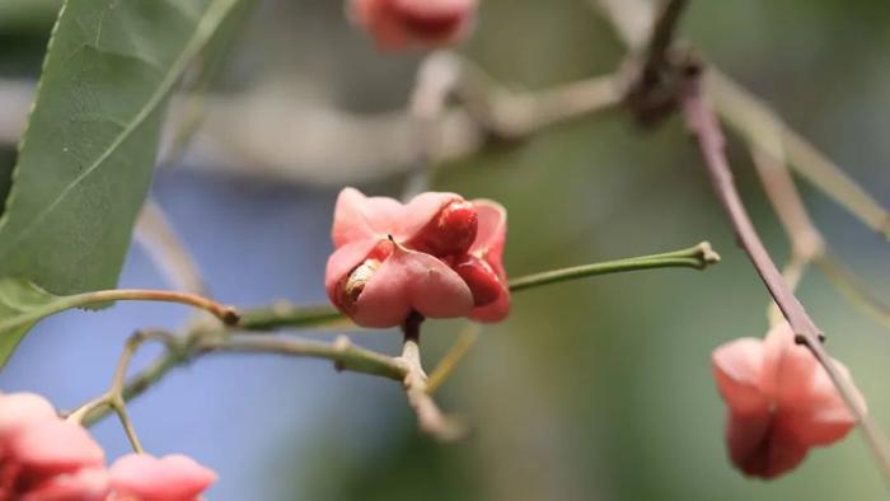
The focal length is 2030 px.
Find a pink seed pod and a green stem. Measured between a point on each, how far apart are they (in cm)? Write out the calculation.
Pink seed pod: at (413, 257), depth ≈ 12.6 cm
Green stem: at (516, 284), depth ≈ 13.0 cm
Difference across the image ≈ 0.7 cm
Depth difference = 13.0 - 12.6 = 0.4 cm
Straight-line distance = √(difference across the image² + depth difference²) = √(0.7² + 0.4²) = 0.8 cm
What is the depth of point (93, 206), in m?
0.131
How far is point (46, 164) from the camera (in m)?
0.127
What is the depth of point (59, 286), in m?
0.127
